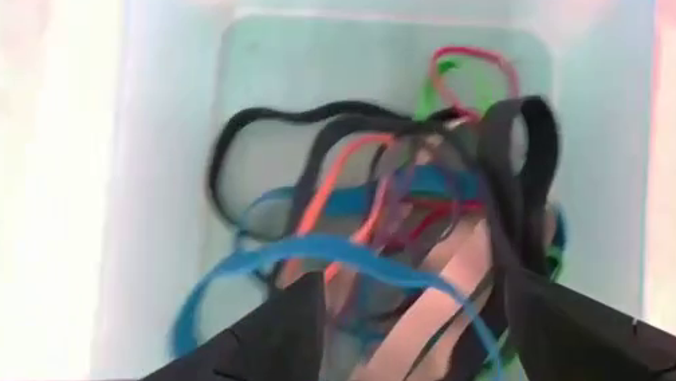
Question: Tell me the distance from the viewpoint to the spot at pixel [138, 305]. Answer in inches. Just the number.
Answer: 8.3

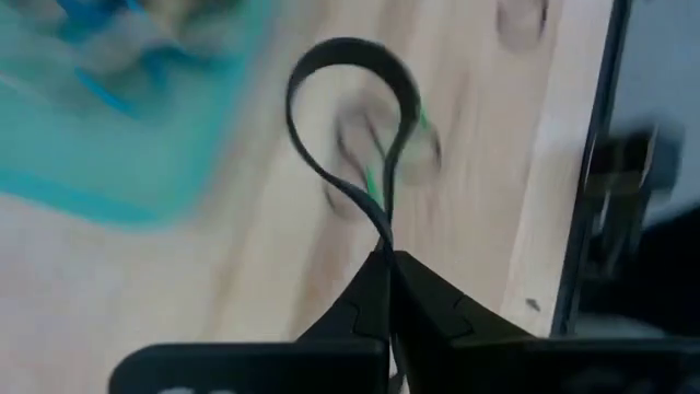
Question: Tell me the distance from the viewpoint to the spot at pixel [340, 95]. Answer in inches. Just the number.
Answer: 9.2

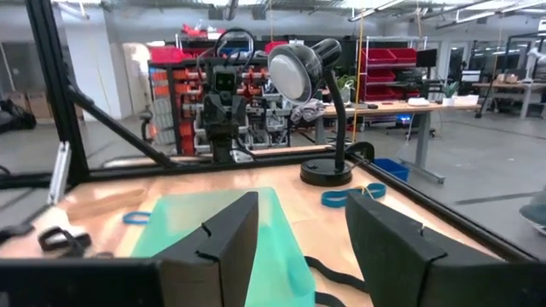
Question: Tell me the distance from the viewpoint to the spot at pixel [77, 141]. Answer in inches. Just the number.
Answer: 26.1

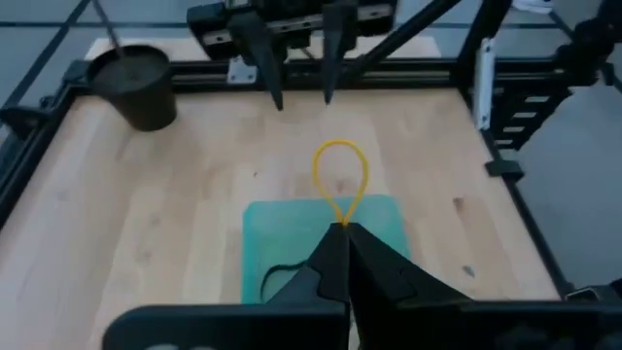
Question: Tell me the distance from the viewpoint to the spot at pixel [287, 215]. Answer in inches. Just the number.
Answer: 15.8

